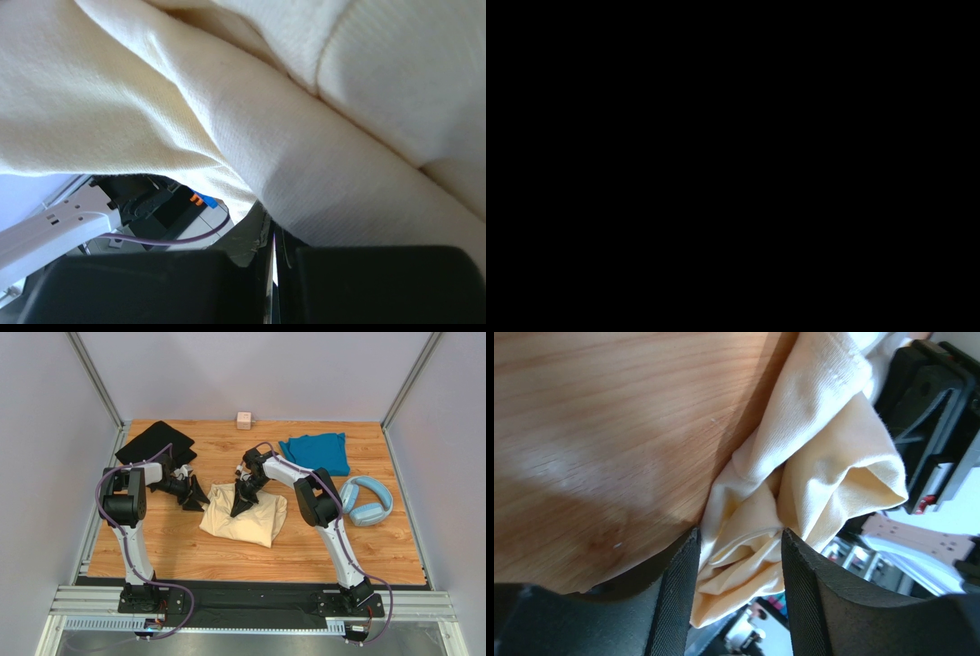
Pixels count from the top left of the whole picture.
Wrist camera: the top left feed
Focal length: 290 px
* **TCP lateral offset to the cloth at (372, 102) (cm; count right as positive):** +2.9
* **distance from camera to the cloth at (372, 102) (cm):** 8.7
